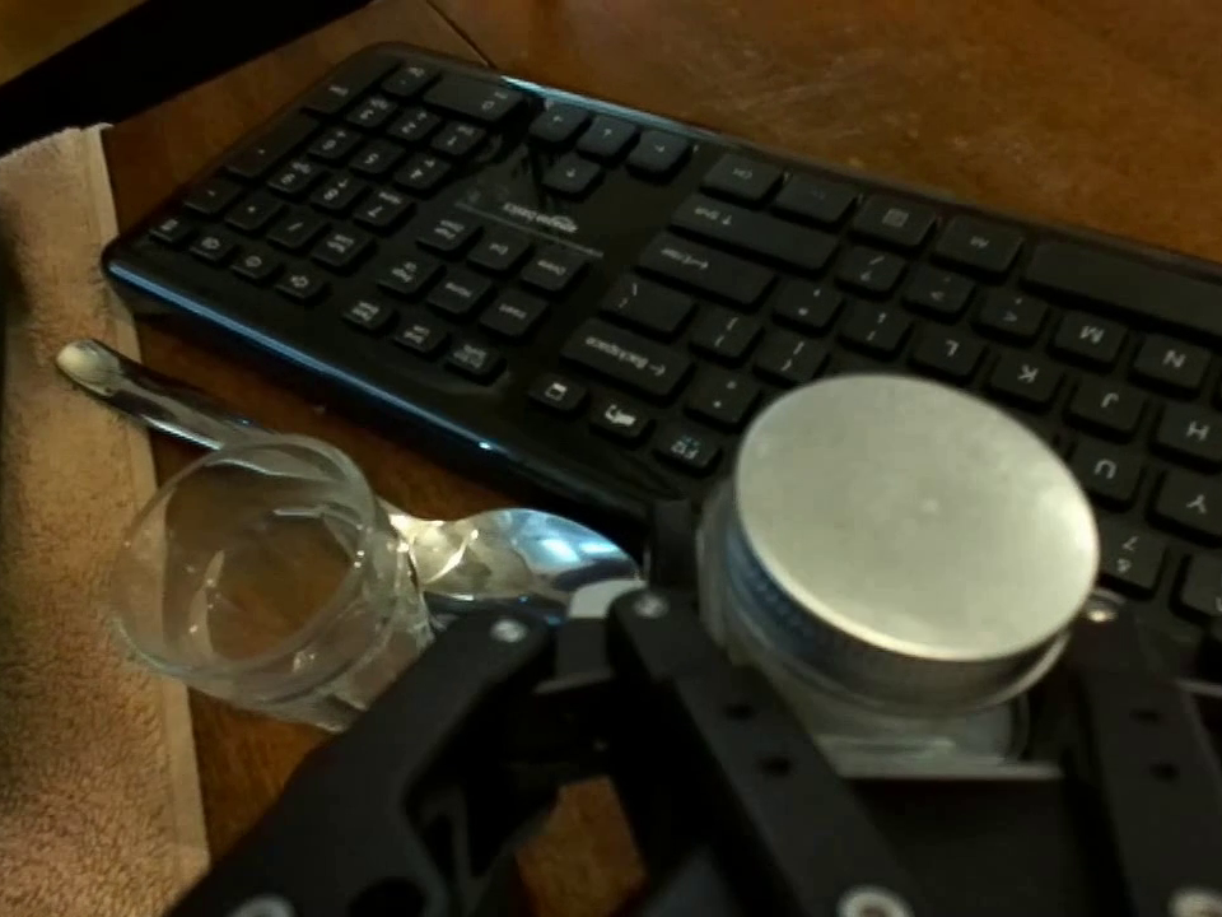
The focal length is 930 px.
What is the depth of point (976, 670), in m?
0.10
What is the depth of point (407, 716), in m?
0.10
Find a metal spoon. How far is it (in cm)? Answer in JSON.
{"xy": [503, 555], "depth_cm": 21.9}
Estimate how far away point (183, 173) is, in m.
0.34
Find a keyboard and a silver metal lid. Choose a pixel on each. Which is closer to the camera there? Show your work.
Keyboard: pixel (554, 275), depth ~ 25.9 cm
Silver metal lid: pixel (915, 539), depth ~ 10.8 cm
Comparison: 10.8 < 25.9
Answer: silver metal lid
